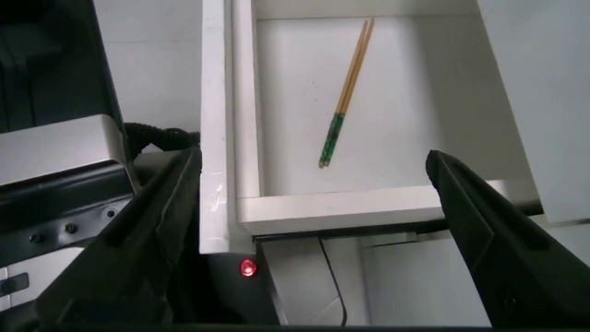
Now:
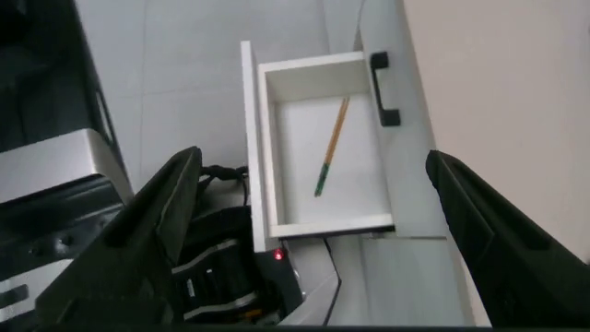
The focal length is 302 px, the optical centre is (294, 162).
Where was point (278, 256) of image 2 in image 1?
[248, 272]
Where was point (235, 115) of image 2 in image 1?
[199, 85]
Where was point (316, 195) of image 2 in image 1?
[322, 163]
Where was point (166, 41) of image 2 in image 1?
out of view
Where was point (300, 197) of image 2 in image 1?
[296, 165]
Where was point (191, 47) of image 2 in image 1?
[147, 1]
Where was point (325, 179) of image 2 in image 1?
[337, 138]
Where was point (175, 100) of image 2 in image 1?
[120, 63]
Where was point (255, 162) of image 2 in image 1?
[219, 49]
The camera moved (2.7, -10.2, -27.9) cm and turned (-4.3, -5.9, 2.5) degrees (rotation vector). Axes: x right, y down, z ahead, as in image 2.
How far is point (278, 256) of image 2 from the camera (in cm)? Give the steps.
Match in image 1: (248, 272)
Lens distortion: small
With the camera's turn undone = (248, 272) rotated by (4.3, 5.9, -2.5) degrees = (284, 247)
Shift in y = 247 − 256 = -9 px, too small to triangulate
Depth by eye ≈ 77.9 cm
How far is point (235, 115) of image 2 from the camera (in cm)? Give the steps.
Match in image 1: (199, 85)
Lens distortion: small
With the camera's turn undone = (199, 85) rotated by (4.3, 5.9, -2.5) degrees = (227, 66)
Shift in y = 66 − 115 = -49 px
Pixels from centre = 66 − 162 = -96 px
Depth = (focal length × move down − pixels from centre × move ahead) / shift = (302 × (-10.2) − (-96) × (-27.9)) / (-49) = (-3080.4 − 2678.4) / (-49) = -5758.8 / (-49) = 117.5 cm
